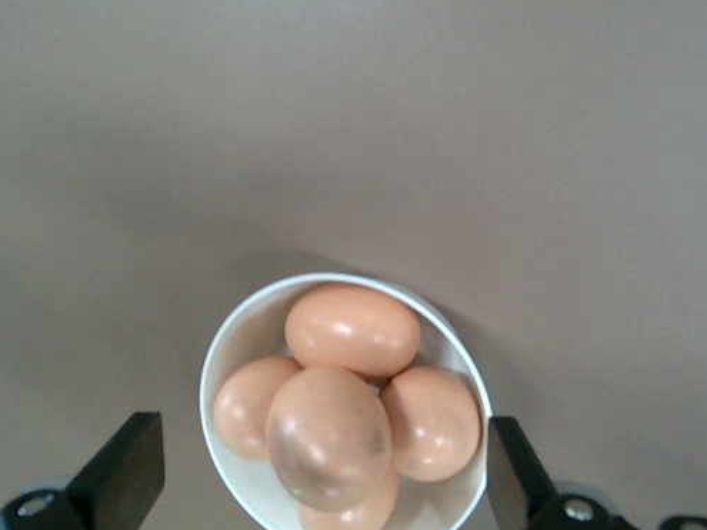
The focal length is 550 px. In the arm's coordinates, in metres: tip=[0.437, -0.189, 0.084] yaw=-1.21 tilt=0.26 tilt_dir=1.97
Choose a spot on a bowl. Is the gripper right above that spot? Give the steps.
Bowl: at (430, 510)
Spot straight below the gripper: (361, 380)
Error right in the image ~ 0.022 m
Error up in the image ~ -0.061 m
Image right, in the arm's axes = (cos(yaw), sin(yaw)) = (cos(-1.21), sin(-1.21)) = (0.353, -0.936)
Image up, in the arm's axes = (-sin(yaw), cos(yaw)) = (0.936, 0.353)
Move = error right * image right + error up * image up = 0.022 * (0.353, -0.936) + (-0.061) * (0.936, 0.353) = (-0.049, -0.042) m
New position = tip + move = (0.437, -0.189) + (-0.049, -0.042) = (0.388, -0.231) m
Length of the move = sqrt((-0.049)**2 + (-0.042)**2) = 0.065 m
Lined up (within 0.02 m)? 0.065 >= 0.02, so no
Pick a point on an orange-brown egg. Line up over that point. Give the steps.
Orange-brown egg: at (246, 395)
Spot straight below the gripper: (361, 380)
Error right in the image ~ -0.050 m
Error up in the image ~ -0.014 m
Image right, in the arm's axes = (cos(yaw), sin(yaw)) = (cos(-1.21), sin(-1.21)) = (0.353, -0.936)
Image up, in the arm's axes = (-sin(yaw), cos(yaw)) = (0.936, 0.353)
Move = error right * image right + error up * image up = -0.050 * (0.353, -0.936) + (-0.014) * (0.936, 0.353) = (-0.031, 0.042) m
New position = tip + move = (0.437, -0.189) + (-0.031, 0.042) = (0.406, -0.147) m
Length of the move = sqrt((-0.031)**2 + 0.042**2) = 0.052 m
Already lined up (within 0.02 m)? 0.052 >= 0.02, so no
